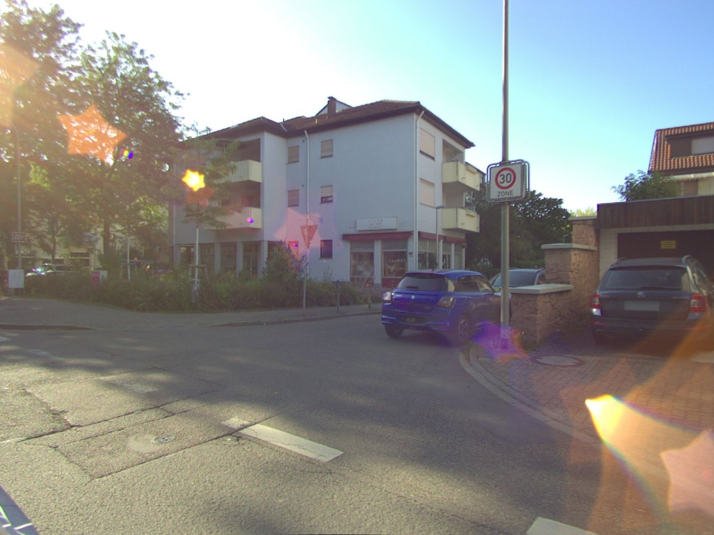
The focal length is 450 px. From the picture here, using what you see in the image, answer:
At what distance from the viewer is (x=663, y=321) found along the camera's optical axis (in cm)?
684

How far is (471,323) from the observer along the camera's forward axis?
9090 millimetres

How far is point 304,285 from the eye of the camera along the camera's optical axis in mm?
13715

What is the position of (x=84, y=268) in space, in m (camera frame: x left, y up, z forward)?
(14.01, -0.05, 22.35)

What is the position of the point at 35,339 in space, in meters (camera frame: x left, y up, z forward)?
(6.25, -1.35, 8.44)

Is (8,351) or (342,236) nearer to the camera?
(8,351)

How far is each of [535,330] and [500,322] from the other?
2570mm

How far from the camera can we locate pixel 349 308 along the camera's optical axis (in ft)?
48.7

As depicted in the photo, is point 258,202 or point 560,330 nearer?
point 560,330

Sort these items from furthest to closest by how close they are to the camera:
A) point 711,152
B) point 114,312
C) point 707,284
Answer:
point 711,152 → point 114,312 → point 707,284

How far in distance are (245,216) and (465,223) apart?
44.6ft

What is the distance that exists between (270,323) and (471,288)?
198 inches

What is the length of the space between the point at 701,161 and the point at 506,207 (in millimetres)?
11376

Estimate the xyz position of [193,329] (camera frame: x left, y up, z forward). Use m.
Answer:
(3.74, -1.38, 10.07)

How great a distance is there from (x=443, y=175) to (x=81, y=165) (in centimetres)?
2158

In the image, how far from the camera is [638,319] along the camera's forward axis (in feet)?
23.1

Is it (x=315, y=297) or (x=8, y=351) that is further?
(x=315, y=297)

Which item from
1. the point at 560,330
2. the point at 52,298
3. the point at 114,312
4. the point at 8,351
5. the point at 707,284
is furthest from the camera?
the point at 52,298

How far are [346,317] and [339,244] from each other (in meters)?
14.1

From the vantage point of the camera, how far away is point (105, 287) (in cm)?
1673

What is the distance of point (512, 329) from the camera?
9591 millimetres

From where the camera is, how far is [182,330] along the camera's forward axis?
997 centimetres

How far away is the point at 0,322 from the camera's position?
11.1m
